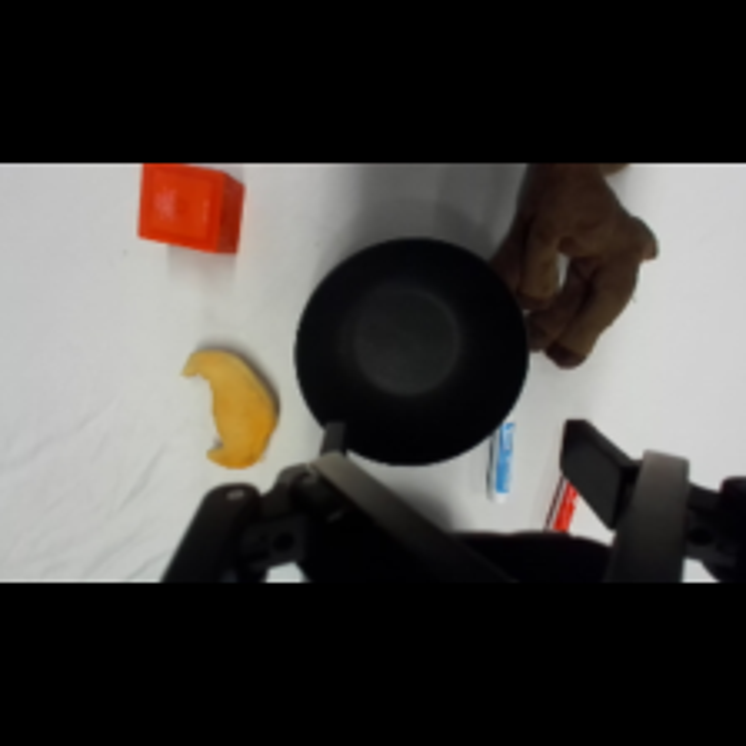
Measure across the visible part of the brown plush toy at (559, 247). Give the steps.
True size ≈ 10.5 cm
Opposite edges: (514, 220), (631, 290)
Apparent size = √((631 − 514)² + (290 − 220)²) = 136 px
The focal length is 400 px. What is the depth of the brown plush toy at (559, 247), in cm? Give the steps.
Distance = focal length × true size / apparent size = 400 × 10.5 / 136 = 30.9 cm
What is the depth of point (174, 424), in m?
0.372
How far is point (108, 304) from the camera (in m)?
0.345
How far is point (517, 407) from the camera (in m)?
0.376
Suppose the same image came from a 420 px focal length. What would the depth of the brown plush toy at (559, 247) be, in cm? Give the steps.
Distance = focal length × true size / apparent size = 420 × 10.5 / 136 = 32.4 cm
